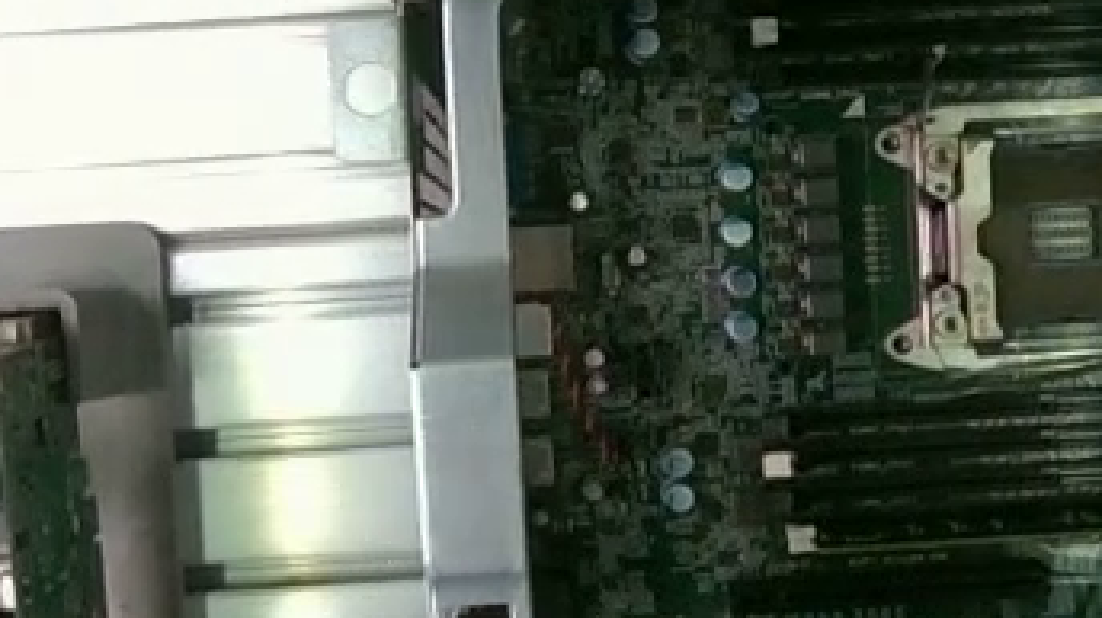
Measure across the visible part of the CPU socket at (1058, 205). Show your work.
Actual size ≈ 7.3 cm
Endpoints: (1053, 99), (1066, 361)
Size in the image = √((1066 - 1053)² + (361 - 99)²) = 262 px
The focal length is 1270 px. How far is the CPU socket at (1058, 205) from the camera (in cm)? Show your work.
Depth = focal length × actual size / size in the image = 1270 × 7.3 / 262 = 35.4 cm
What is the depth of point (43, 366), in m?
0.31
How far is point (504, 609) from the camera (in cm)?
20.4
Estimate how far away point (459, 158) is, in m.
0.21
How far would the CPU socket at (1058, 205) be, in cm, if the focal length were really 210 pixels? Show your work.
Depth = focal length × actual size / size in the image = 210 × 7.3 / 262 = 5.9 cm
